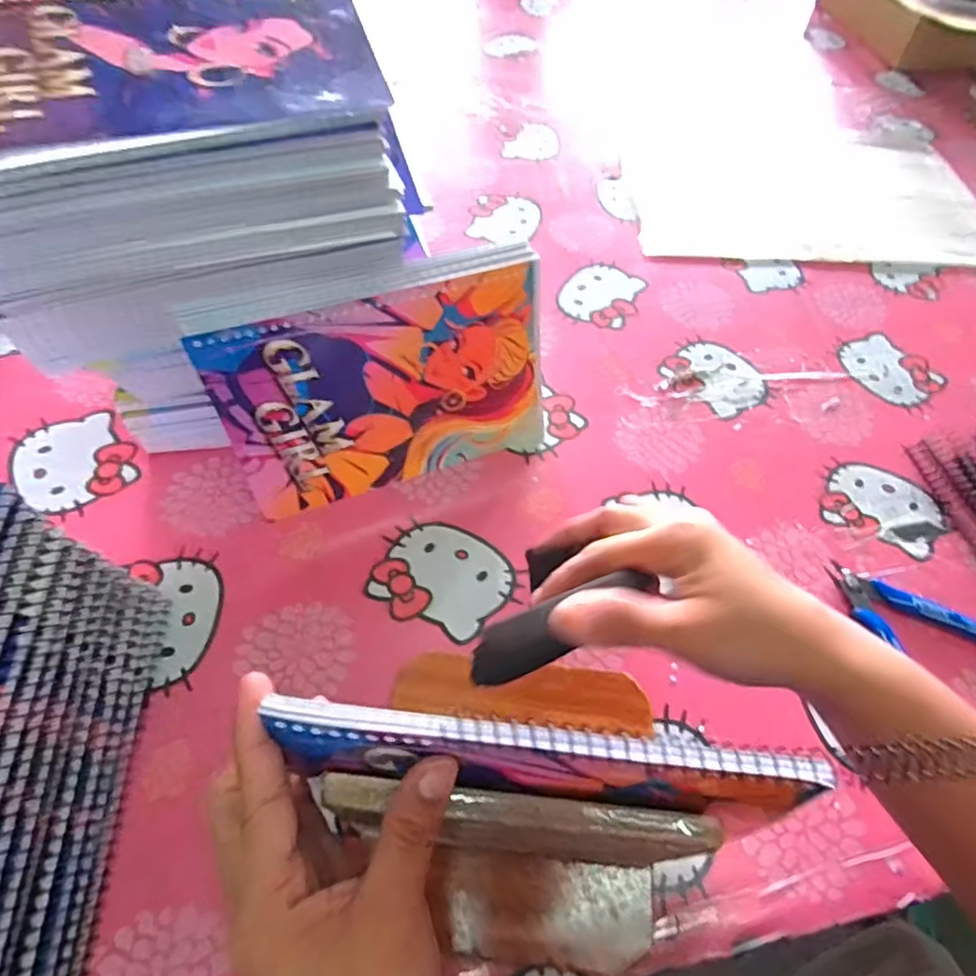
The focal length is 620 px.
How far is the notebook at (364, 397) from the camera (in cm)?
39.9
